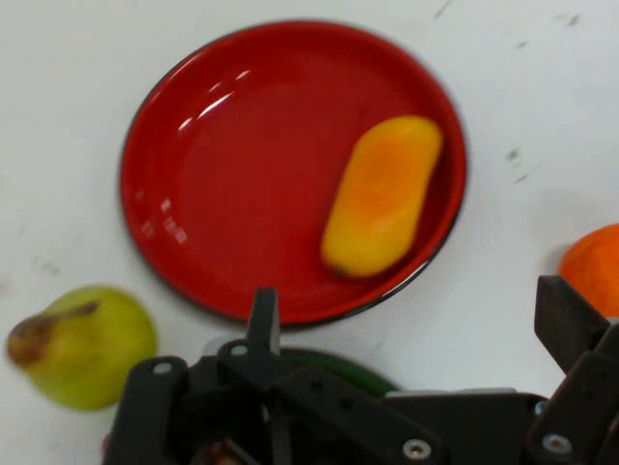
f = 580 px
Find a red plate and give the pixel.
(232, 185)
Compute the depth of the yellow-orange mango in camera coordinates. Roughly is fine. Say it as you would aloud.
thirty-seven centimetres
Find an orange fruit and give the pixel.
(594, 267)
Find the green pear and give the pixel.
(82, 343)
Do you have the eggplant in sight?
no
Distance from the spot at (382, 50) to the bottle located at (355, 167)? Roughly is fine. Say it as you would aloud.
not in this picture
